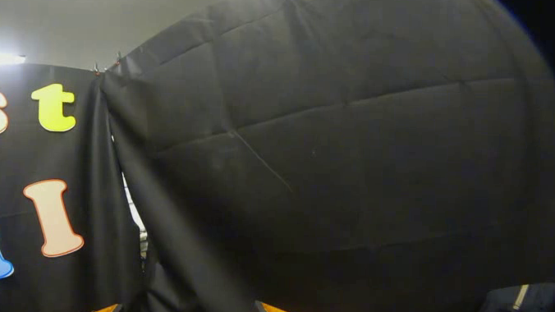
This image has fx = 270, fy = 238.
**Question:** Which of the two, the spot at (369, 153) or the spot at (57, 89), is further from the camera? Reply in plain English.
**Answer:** Between the spot at (369, 153) and the spot at (57, 89), the greater distance from the camera belongs to the spot at (57, 89).

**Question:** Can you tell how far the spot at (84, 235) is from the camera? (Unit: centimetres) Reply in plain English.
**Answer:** From the viewpoint of this photo, the spot at (84, 235) is 69.0 cm away.

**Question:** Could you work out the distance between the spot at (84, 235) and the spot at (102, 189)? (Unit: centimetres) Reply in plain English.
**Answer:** A string stretched from the spot at (84, 235) to the spot at (102, 189) would measure 22.1 cm.

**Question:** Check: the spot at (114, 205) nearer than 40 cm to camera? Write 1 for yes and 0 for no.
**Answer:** 0

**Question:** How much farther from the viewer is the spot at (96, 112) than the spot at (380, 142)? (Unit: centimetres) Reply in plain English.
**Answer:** Seen from the camera, the spot at (96, 112) lies further off than the spot at (380, 142) by about 33.8 cm.

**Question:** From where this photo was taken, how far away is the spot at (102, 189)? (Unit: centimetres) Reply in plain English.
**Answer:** The range from the camera to the spot at (102, 189) is 81.8 cm.

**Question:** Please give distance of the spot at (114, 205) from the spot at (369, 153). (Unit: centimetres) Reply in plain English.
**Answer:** The Euclidean distance from the spot at (114, 205) to the spot at (369, 153) measures 89.5 cm.

